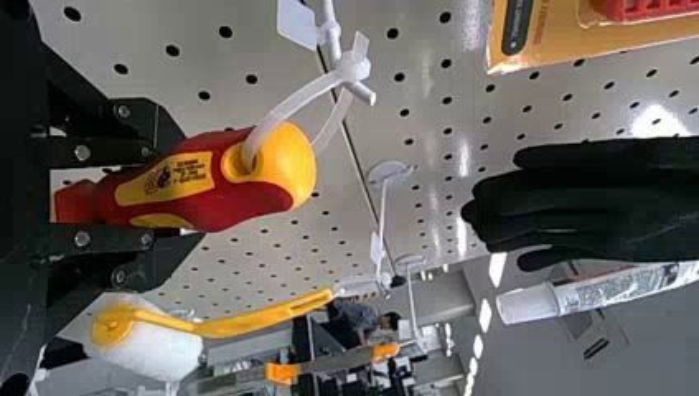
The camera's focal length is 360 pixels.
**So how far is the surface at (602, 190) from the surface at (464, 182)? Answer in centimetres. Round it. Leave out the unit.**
12

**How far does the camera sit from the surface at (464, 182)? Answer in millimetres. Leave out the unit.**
318

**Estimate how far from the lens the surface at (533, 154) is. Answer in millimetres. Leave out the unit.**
221

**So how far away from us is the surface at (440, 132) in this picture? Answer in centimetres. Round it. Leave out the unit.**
26

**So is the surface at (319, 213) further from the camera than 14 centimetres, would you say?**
yes

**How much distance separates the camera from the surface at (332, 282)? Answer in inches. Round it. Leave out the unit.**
17

